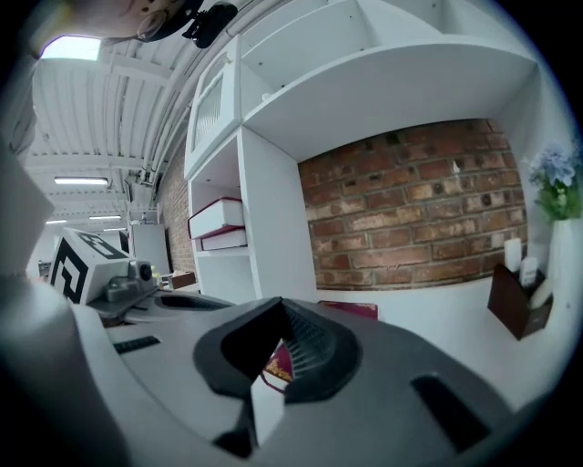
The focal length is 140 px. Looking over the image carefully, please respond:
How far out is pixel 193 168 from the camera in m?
0.34

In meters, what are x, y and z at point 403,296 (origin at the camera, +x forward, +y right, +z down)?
(0.274, 0.300, 0.165)

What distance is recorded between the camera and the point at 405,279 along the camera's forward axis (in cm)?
32.1

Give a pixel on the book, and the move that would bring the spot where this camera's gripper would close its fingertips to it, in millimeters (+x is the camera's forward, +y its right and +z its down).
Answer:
[352,308], offset (209, 179, 146)

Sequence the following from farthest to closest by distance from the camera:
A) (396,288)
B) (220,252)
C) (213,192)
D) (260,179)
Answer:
(213,192) > (396,288) > (220,252) > (260,179)

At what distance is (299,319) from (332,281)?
0.41m

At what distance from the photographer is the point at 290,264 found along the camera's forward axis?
0.980ft

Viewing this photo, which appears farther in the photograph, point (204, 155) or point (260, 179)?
point (204, 155)

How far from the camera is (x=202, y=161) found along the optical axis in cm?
31.6

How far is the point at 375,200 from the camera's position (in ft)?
1.19

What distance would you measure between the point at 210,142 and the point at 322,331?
1.264 feet

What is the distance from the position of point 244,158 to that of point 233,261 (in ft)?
1.10

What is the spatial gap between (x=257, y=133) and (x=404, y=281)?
55.3 cm

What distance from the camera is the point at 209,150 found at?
285mm

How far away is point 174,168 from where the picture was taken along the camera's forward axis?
4.973ft

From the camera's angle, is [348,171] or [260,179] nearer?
[260,179]

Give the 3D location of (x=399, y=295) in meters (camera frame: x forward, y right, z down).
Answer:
(0.279, 0.291, 0.160)

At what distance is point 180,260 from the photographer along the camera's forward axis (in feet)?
4.78
